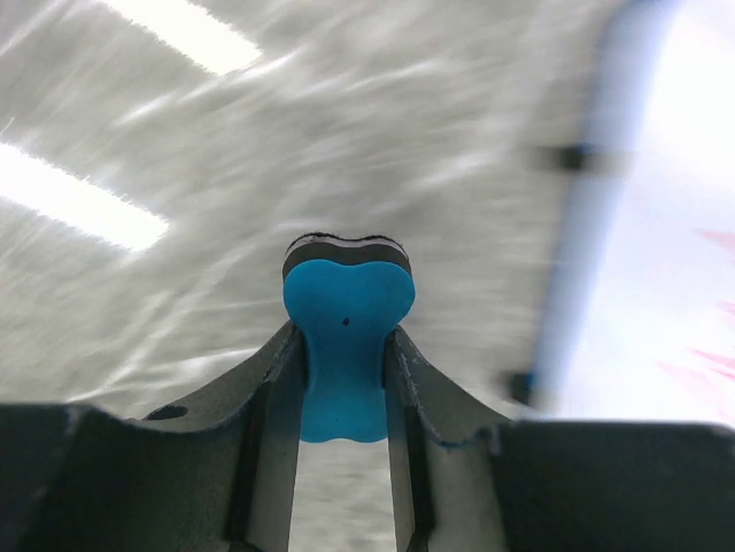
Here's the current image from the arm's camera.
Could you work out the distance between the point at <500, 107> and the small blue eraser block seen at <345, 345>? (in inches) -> 6.8 inches.
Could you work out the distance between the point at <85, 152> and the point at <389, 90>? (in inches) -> 5.7 inches.
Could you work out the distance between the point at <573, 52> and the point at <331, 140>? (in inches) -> 5.5 inches.
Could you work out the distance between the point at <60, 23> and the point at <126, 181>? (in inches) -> 2.6 inches.
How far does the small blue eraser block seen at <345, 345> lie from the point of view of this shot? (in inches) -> 5.2 inches.
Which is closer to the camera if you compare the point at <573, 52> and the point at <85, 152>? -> The point at <85, 152>.
